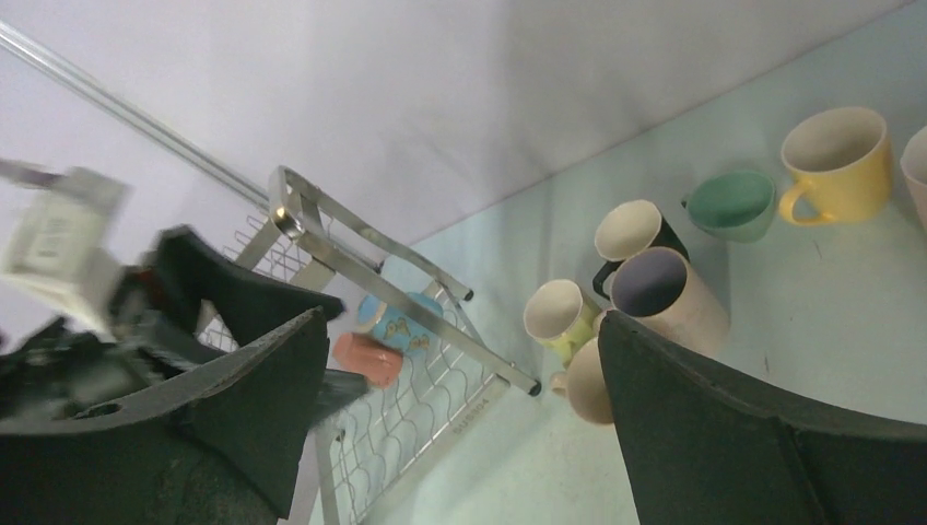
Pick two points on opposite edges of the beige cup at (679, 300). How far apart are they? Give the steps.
True size ~ 13.4 cm
Opposite edges: (622, 265), (728, 330)
Apparent size = sqrt((728 - 622)**2 + (330 - 265)**2) = 124 px
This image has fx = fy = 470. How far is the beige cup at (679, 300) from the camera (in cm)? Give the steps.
Depth = focal length * true size / apparent size = 470 * 13.4 / 124 = 50.8 cm
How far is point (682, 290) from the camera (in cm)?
45.4
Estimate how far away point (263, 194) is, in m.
1.05
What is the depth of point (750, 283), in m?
0.53
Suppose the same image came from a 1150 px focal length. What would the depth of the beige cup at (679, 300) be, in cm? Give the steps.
Depth = focal length * true size / apparent size = 1150 * 13.4 / 124 = 124.3 cm
